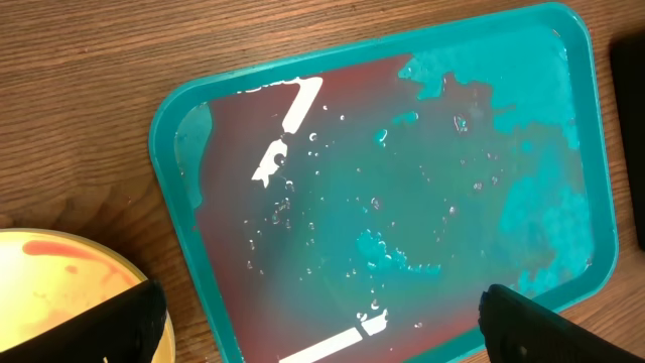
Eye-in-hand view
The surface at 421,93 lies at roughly 0.292m from the camera.
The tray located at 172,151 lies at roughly 0.241m from the camera.
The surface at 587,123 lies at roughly 0.336m from the camera.
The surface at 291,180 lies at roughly 0.269m from the camera.
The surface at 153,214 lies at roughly 0.246m from the camera.
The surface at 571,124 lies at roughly 0.339m from the camera.
